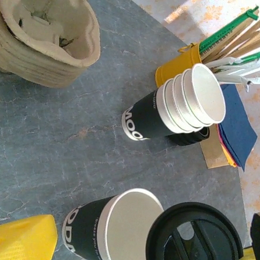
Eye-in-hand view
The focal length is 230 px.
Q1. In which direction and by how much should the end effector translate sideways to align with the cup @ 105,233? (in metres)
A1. left: 0.04 m

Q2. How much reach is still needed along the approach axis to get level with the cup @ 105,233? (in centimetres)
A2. ~8 cm

